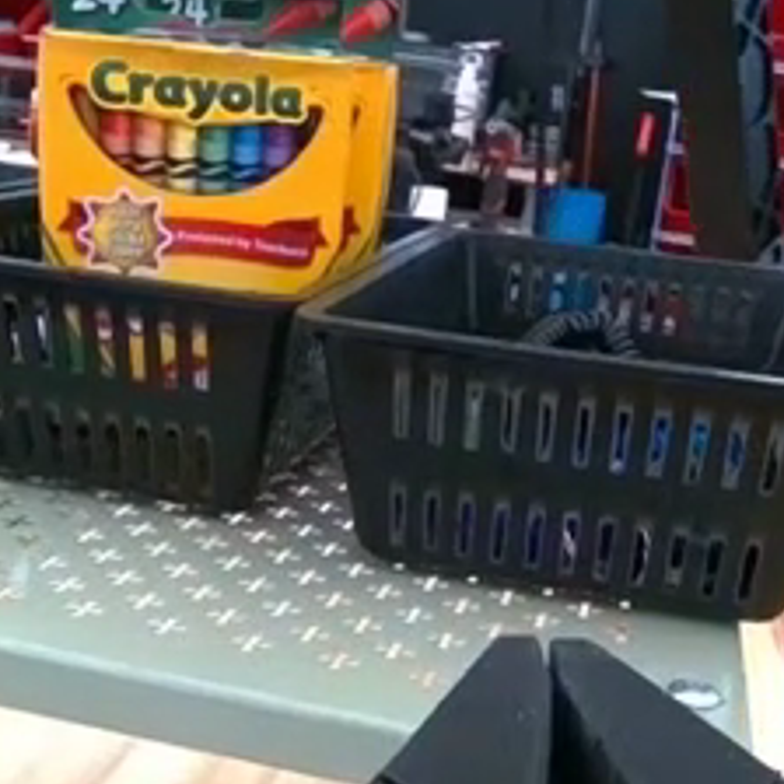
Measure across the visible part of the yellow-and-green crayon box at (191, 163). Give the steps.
True size ≈ 8.5 cm
Edges: (40, 148), (385, 183)
Size in pixels = sqrt((385 - 40)^2 + (183 - 148)^2) = 347 px
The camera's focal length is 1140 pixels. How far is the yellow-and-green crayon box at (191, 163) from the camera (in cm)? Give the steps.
Depth = focal length * true size / size in pixels = 1140 * 8.5 / 347 = 27.9 cm
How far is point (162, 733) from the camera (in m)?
0.188
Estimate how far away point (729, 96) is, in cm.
58.0
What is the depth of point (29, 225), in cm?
30.4
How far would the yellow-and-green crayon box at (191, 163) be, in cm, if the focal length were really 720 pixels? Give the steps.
Depth = focal length * true size / size in pixels = 720 * 8.5 / 347 = 17.6 cm
